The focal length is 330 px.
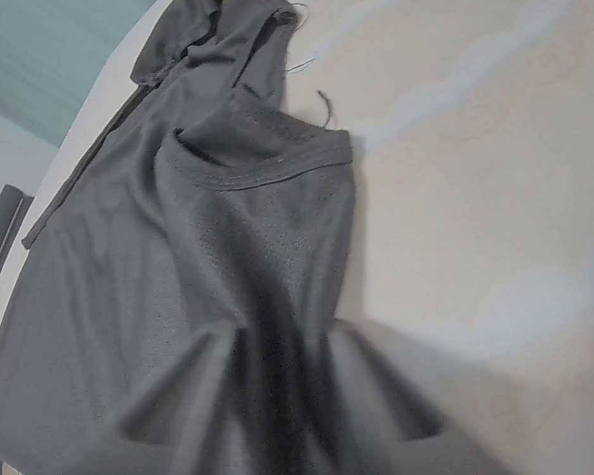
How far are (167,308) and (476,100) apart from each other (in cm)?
18.1

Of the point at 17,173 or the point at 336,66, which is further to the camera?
the point at 17,173

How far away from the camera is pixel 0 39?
125.9 centimetres

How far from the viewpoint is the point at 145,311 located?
0.19 metres

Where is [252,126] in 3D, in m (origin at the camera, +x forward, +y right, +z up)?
(0.159, -0.023, 0.056)

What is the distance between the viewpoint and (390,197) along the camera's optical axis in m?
0.10

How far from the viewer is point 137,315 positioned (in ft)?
0.65

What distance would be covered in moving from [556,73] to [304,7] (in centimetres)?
16.7

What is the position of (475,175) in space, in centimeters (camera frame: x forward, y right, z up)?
(8.8, 5.2, 1.6)

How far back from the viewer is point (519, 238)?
0.08 metres

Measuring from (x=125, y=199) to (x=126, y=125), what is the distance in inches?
4.52

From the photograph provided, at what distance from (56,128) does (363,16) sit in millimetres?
2676

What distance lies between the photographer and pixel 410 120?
0.11 metres

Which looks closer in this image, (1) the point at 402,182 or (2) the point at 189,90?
(1) the point at 402,182

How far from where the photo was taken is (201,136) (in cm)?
18.1

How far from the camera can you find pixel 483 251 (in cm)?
8.2

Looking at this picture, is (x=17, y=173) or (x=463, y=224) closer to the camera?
(x=463, y=224)

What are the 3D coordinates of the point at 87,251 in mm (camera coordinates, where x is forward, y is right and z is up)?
(300, -212, -24)

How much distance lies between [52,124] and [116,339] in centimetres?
258.9

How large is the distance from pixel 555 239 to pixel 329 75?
11.8cm

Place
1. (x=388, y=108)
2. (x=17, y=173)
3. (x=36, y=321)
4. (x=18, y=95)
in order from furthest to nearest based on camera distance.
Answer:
(x=17, y=173), (x=18, y=95), (x=36, y=321), (x=388, y=108)

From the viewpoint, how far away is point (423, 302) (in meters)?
0.09

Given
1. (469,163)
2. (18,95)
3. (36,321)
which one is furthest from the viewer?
(18,95)
